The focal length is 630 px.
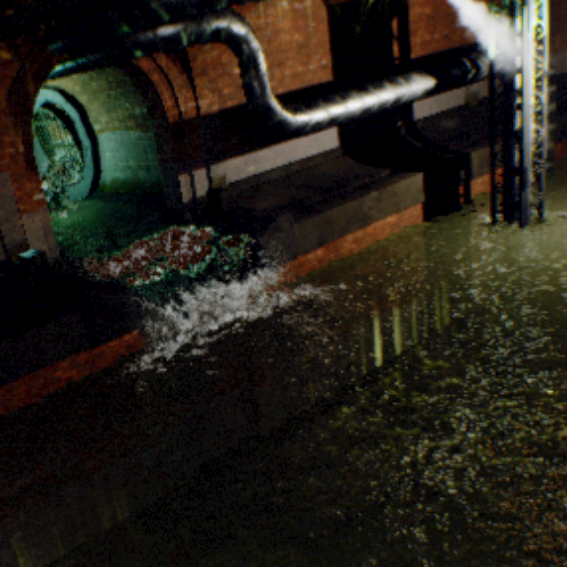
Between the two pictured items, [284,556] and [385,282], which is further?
[385,282]

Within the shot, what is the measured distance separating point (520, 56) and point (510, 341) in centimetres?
630

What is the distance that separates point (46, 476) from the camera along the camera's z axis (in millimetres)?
10132

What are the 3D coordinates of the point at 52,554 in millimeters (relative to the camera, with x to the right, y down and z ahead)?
(-4111, 4825, 10438)

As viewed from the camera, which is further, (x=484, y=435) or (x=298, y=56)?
(x=298, y=56)

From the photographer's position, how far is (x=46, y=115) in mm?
17589

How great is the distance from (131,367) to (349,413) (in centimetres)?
588

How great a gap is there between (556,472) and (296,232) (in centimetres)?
655

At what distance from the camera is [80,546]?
10.8 metres

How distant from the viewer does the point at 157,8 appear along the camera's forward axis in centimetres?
887

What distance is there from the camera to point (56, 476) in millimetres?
10270

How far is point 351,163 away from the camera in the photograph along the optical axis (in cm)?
1705

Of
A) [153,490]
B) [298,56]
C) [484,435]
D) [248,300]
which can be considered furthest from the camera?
[298,56]

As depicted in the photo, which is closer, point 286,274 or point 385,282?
point 286,274

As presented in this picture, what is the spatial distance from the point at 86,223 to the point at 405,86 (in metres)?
8.62

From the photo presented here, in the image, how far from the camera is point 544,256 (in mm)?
20339

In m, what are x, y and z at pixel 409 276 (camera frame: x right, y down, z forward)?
(2.86, -0.12, 16.54)

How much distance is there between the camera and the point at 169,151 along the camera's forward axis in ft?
45.5

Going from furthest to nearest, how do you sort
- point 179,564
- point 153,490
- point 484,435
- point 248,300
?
point 484,435 → point 248,300 → point 153,490 → point 179,564

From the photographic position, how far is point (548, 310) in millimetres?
19531

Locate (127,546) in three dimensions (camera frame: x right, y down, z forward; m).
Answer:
(-2.90, 4.87, 11.14)

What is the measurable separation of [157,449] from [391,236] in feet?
24.6

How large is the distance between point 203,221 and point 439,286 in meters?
6.71
